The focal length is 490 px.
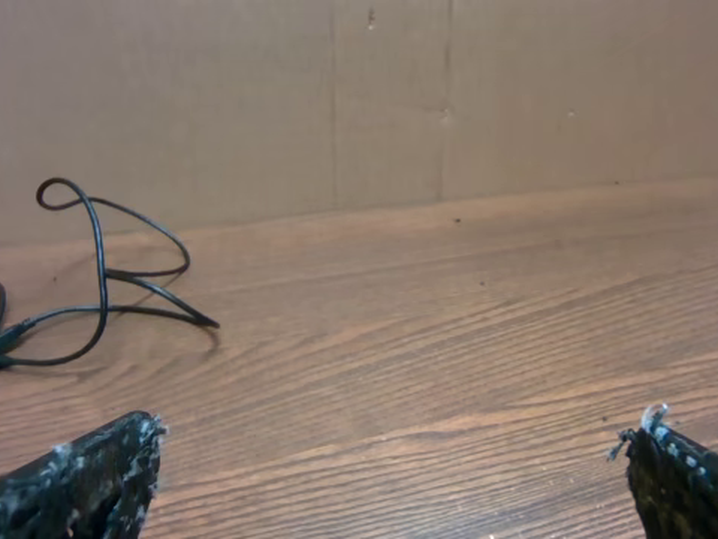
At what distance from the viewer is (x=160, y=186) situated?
1.911ft

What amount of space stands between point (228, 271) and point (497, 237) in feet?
1.013

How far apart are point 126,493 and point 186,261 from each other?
18.39 inches

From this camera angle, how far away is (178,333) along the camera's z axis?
16.54 inches

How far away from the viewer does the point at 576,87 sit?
25.57 inches

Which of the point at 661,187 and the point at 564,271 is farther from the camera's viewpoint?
the point at 661,187

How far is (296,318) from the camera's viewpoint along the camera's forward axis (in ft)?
1.429

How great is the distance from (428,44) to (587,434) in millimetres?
473

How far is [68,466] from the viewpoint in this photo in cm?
7.4

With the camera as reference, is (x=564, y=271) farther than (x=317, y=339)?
Yes

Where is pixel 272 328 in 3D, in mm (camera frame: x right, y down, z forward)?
(-72, 51, 423)

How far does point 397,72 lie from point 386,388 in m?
0.400

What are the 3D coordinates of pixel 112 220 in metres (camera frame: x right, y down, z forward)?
(-0.283, -0.056, 0.586)

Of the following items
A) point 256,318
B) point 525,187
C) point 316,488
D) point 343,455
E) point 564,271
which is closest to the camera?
point 316,488

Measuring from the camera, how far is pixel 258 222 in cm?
61.6

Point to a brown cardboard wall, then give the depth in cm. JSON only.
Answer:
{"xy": [368, 90], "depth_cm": 58.9}

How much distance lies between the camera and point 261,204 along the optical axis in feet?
2.033

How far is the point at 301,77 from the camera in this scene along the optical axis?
56.5cm
